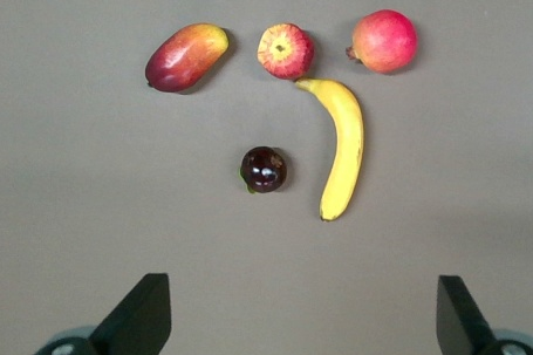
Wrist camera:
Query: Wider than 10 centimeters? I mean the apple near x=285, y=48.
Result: Nope.
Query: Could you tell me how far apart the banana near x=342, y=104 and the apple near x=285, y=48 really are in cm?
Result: 10.0 centimeters.
